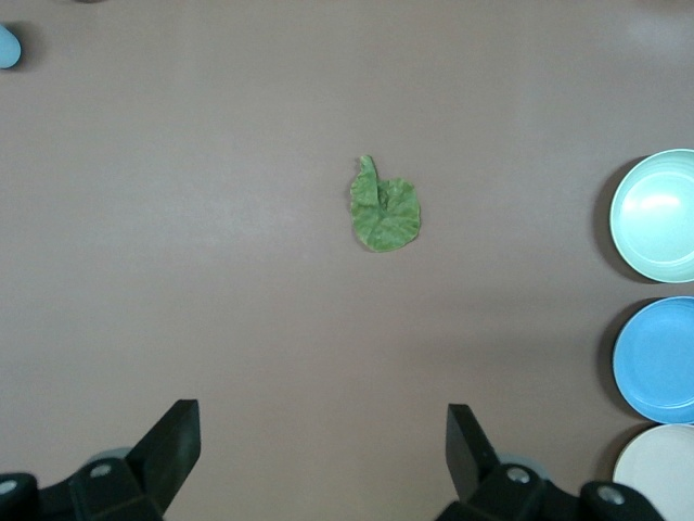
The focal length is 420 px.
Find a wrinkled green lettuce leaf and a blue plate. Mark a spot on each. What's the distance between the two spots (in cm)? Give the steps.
Wrinkled green lettuce leaf: at (384, 205), depth ≈ 65.0 cm
Blue plate: at (654, 350), depth ≈ 64.7 cm
Offset across the image ≈ 47.6 cm
Depth offset = 65.0 − 64.7 = 0.3 cm
Distance = √(offset across the image² + depth offset²) = √(47.6² + 0.3²) = 47.6 cm
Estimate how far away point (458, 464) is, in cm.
13.3
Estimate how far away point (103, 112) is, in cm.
65.7
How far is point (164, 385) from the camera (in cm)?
67.7
